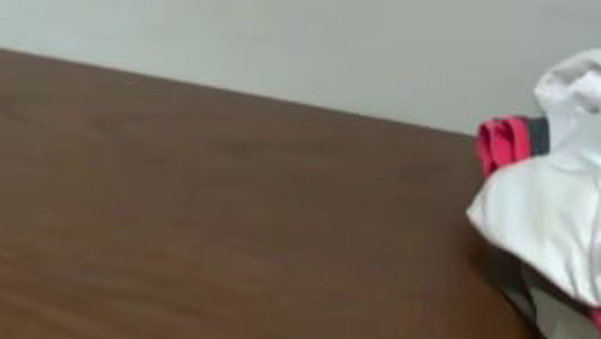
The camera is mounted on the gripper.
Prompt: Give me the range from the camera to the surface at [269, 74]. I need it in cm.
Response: Roughly 63.0 cm

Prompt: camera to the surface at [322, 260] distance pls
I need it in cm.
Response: Roughly 43.4 cm

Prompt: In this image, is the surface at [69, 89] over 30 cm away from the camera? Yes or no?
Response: Yes

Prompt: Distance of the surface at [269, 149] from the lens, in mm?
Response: Roughly 550 mm

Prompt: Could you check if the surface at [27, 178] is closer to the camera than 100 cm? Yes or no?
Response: Yes

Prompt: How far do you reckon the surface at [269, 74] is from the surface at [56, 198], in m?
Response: Roughly 0.238 m

